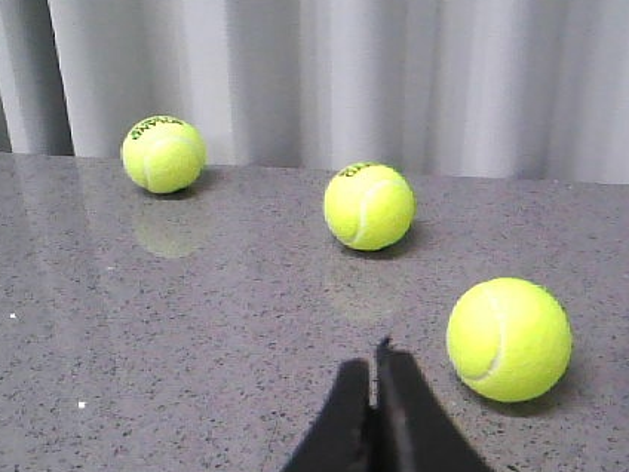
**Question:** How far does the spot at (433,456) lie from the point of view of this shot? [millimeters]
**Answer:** About 83 mm

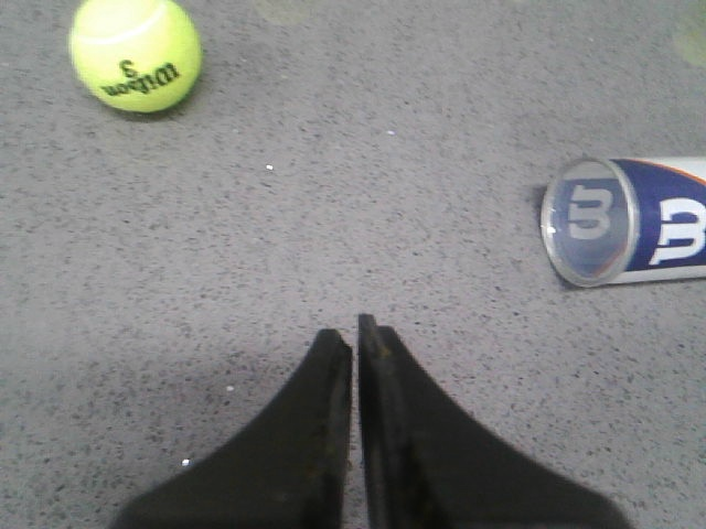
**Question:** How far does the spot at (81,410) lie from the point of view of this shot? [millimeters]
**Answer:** About 250 mm

